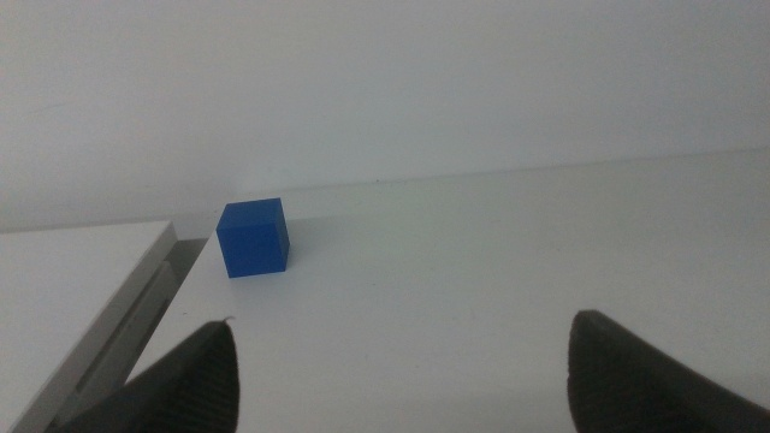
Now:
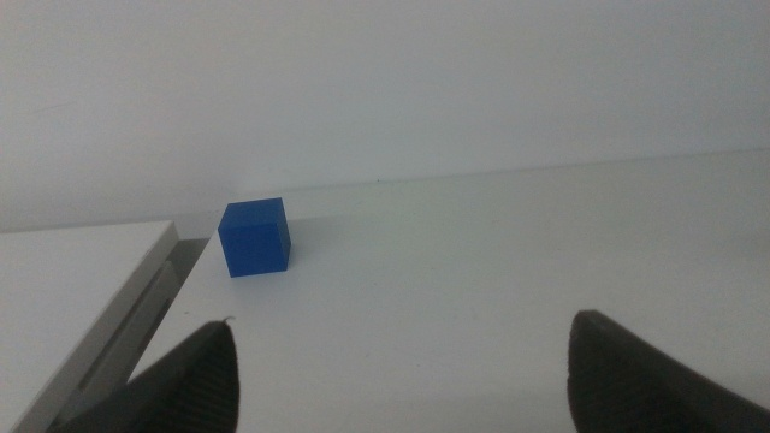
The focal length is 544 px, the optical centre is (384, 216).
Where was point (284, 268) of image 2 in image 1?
[283, 269]
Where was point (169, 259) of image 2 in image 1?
[167, 259]
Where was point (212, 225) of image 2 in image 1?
[210, 225]
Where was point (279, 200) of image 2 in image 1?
[278, 200]
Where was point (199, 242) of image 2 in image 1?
[197, 242]
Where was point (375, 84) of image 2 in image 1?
[374, 84]
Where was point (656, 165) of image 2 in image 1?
[655, 165]
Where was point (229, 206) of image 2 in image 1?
[227, 206]
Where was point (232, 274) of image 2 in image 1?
[231, 275]
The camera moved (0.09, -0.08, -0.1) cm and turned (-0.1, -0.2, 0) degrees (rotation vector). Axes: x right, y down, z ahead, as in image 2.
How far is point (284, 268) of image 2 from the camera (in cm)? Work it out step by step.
Same point in image 1: (283, 269)
Lens distortion: small
With the camera's turn undone = (283, 269) rotated by (0.1, 0.2, 0) degrees = (285, 268)
Disparity in x = 285 − 284 = 1 px, too small to triangulate
Estimated depth ≈ 48.9 cm
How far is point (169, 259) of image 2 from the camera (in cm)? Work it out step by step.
Same point in image 1: (167, 259)
Lens distortion: small
With the camera's turn undone = (167, 259) rotated by (0.1, 0.2, 0) degrees = (169, 258)
Disparity in y = 258 − 259 = -1 px, too small to triangulate
Estimated depth ≈ 58.1 cm
